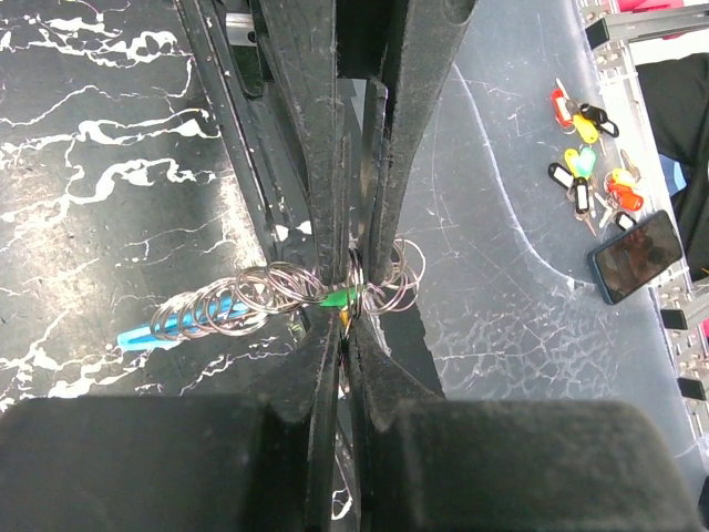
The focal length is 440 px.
[INFO] point (270,149) distance from viewpoint: 409 mm.
[INFO] point (296,327) distance from viewpoint: 409 mm.
[INFO] point (54,325) distance from viewpoint: 333 mm.
[INFO] point (58,196) distance from viewpoint: 338 mm.
[INFO] point (505,374) distance from viewpoint: 505 mm.
